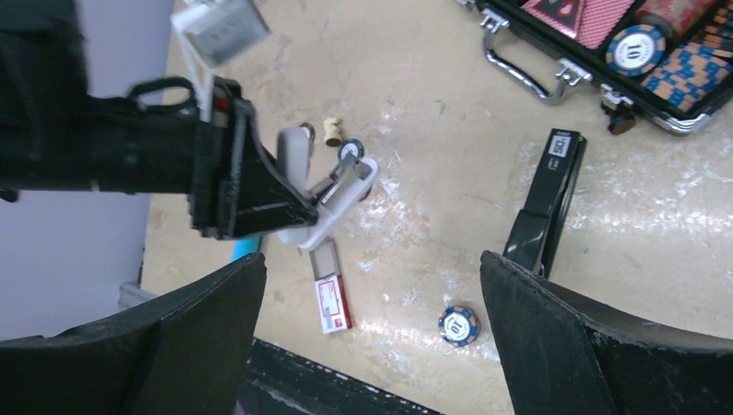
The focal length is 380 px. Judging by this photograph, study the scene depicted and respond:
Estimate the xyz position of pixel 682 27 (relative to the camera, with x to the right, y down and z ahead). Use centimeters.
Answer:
(23.3, -14.0, 28.0)

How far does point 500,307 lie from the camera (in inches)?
4.89

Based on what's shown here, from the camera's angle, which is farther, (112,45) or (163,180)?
(112,45)

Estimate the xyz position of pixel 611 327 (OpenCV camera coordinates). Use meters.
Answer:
(0.048, 0.023, 0.075)

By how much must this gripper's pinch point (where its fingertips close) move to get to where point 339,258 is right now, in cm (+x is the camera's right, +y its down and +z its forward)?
(-4.3, 3.3, 34.3)

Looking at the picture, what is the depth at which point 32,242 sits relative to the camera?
2.189 ft

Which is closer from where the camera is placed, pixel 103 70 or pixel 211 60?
pixel 211 60

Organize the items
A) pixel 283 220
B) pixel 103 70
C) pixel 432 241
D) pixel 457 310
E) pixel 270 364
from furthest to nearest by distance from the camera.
pixel 103 70, pixel 270 364, pixel 432 241, pixel 457 310, pixel 283 220

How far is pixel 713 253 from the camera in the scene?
0.952ft

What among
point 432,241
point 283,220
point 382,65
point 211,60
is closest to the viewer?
point 211,60

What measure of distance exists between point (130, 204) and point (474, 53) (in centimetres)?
75.5

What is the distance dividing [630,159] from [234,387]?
1.158 ft

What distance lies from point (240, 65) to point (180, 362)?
643 millimetres

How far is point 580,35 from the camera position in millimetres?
332

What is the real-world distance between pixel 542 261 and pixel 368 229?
20.7cm

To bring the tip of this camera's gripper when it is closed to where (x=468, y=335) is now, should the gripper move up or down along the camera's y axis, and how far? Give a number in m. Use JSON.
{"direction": "down", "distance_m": 0.097}

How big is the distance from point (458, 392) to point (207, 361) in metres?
0.358

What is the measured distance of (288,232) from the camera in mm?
326

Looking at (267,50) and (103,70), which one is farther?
(103,70)

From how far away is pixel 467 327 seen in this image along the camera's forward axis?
37.6 cm

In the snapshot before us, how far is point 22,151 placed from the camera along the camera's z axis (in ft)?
0.653

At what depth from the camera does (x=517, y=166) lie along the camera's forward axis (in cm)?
37.6

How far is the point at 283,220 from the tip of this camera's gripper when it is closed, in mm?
172

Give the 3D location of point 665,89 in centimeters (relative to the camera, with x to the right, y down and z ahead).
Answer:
(21.7, -9.2, 27.6)

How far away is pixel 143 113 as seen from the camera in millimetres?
232

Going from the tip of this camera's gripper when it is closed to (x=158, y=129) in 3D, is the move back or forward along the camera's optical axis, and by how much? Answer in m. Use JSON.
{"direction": "forward", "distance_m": 0.084}

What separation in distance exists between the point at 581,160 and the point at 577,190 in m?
0.028
